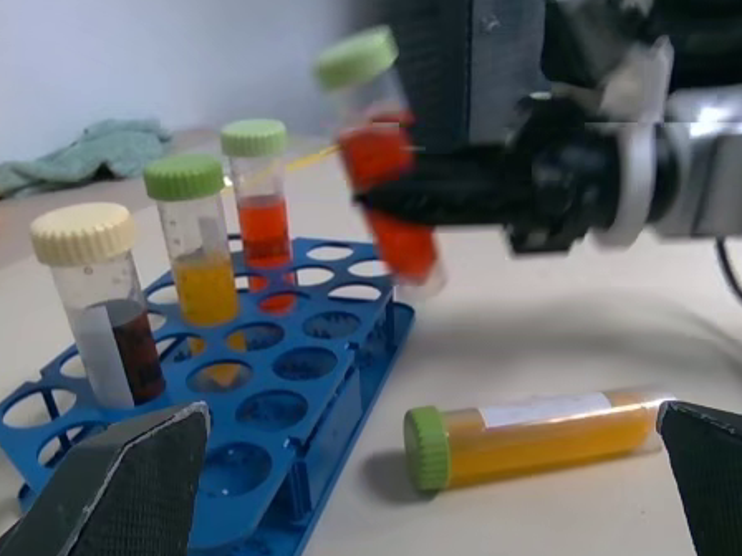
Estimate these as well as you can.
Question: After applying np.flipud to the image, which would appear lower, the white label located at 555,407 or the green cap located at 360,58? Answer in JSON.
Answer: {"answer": "the green cap"}

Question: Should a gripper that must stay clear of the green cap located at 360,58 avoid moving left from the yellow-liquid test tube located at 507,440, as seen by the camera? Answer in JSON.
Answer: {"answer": "yes"}

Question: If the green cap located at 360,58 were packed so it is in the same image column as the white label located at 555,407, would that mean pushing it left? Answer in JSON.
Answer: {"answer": "no"}

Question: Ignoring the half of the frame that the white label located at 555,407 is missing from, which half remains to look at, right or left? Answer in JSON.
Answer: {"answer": "right"}

